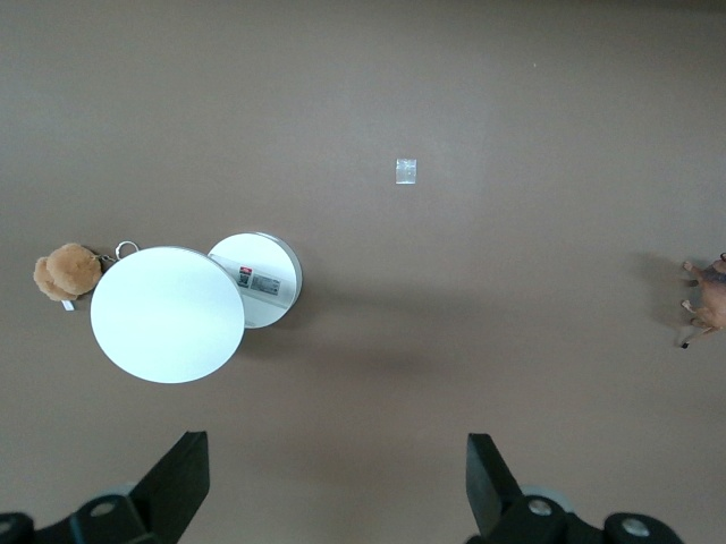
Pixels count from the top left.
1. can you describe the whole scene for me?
a plain brownish-grey surface is seen with a white round object and a fluffy brown ball on the left. there's a small clear square near the upper middle and a brown animal figure cut off at the right edge. two black gripper fingers reach in from the bottom.
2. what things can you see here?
a fluffy brown keychain-like thing, a white round object with a disc and a label, a small clear square, part of a brown animal figure, and two black gripper fingers.
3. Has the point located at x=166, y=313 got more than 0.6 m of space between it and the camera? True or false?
false
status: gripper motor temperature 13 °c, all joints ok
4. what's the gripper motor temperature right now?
13 °c
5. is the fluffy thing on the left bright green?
no, it's light brown
